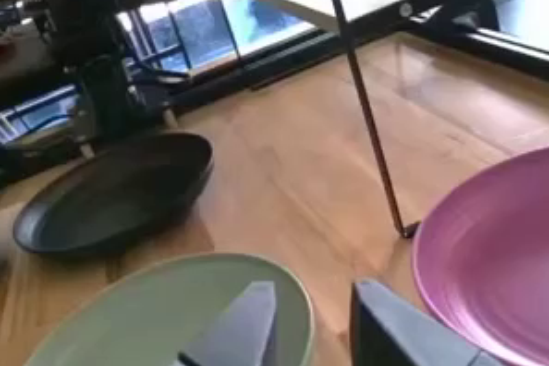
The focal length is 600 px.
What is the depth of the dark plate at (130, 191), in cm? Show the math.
Physical span ≈ 18.8 cm
Edge pixels: (24, 248), (211, 150)
Span in pixels = √((211 - 24)² + (248 - 150)²) = 211 px
Distance = focal length · physical span / span in pixels = 600 · 18.8 / 211 = 53.5 cm
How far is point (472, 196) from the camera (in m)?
0.37
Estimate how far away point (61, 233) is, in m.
0.56
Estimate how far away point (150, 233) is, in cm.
49.2
